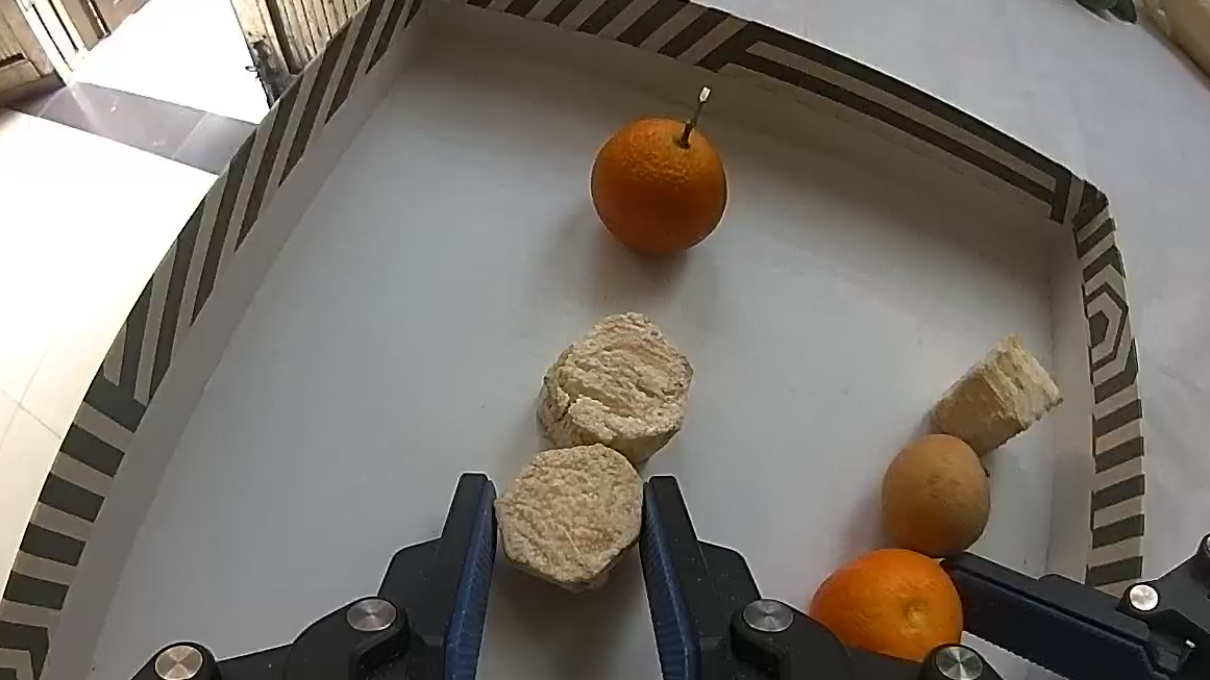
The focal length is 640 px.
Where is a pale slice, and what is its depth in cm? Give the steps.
Position in the image: (569, 512)
Endpoints: (520, 473), (623, 551)
Size in the image = sqrt((623 - 520)^2 + (551 - 473)^2) = 129 px
Real size ≈ 2.4 cm
Depth = focal length * real size / size in the image = 640 * 2.4 / 129 = 11.9 cm
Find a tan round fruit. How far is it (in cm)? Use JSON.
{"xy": [934, 494], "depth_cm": 11.4}
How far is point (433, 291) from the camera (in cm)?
14.9
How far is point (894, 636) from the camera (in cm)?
9.8
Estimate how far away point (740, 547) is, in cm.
13.0
